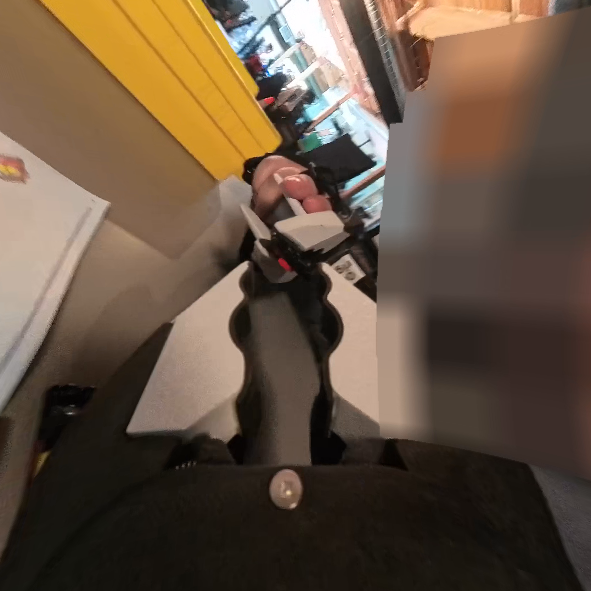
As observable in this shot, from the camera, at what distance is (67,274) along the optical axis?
5.15 inches

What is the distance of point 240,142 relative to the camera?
1.139 feet

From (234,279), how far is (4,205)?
4.35 inches

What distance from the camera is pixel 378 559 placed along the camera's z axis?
43mm

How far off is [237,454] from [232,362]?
4.83 inches

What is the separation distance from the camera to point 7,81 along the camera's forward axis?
16.5 cm

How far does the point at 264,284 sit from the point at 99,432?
0.945 ft

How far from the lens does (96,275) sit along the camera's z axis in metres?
0.15

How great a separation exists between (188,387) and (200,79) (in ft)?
1.11

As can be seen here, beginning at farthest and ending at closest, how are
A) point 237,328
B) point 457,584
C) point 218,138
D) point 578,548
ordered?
point 218,138, point 578,548, point 237,328, point 457,584

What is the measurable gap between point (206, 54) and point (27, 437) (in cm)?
33.7

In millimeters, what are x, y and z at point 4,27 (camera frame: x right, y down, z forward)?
(-196, -179, 185)

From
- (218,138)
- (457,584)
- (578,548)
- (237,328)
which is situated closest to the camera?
(457,584)

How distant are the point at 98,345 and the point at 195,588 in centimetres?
12.4

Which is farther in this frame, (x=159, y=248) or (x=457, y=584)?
(x=159, y=248)

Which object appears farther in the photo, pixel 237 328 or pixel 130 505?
pixel 237 328

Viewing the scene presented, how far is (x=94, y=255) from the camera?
15.7cm

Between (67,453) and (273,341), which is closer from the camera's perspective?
(67,453)

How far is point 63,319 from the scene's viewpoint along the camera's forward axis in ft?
0.41

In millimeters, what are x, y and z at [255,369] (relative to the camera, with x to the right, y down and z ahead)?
(-35, 62, 237)

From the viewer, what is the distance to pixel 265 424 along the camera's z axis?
0.21 m

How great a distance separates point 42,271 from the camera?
12.1 centimetres

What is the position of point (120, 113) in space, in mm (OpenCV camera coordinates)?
(-163, -167, 259)
